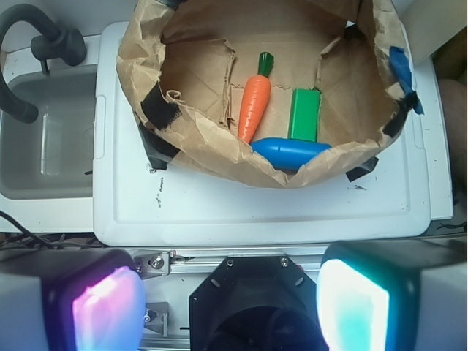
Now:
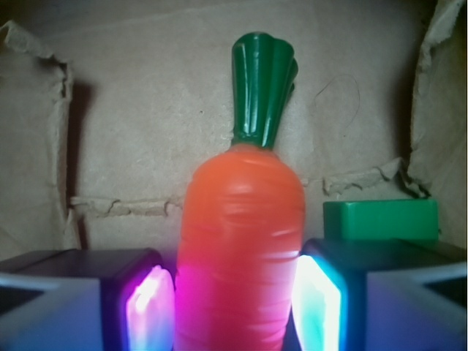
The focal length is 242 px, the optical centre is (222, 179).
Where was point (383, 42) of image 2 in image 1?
[309, 58]
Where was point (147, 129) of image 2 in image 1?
[248, 71]
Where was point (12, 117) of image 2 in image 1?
[216, 62]
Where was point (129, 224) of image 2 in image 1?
[240, 90]
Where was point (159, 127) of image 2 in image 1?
[250, 71]
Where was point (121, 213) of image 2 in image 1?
[239, 87]
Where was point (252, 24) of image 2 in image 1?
[276, 50]
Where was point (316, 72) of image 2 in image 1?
[290, 64]
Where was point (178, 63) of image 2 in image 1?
[257, 57]
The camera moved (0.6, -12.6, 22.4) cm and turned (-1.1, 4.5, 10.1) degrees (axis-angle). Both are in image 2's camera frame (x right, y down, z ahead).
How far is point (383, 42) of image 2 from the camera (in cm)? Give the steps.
In image 1: (309, 58)
Lens distortion: too large to triangulate
Depth by eye ≈ 7.2 cm
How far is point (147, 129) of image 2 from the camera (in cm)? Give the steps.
In image 1: (248, 71)
Lens distortion: small
With the camera's turn undone = (248, 71) rotated by (1.1, -4.5, -10.1) degrees = (209, 64)
Parallax in y = 64 − 129 = -65 px
Pixels from centre = 64 − 179 = -115 px
Depth = (focal length × move down − pixels from centre × move ahead) ÷ parallax = (242 × (-12.6) − (-115) × 22.4) ÷ (-65) = (-3049.2 − (-2576)) ÷ (-65) = -473.2 ÷ (-65) = 7.3 cm
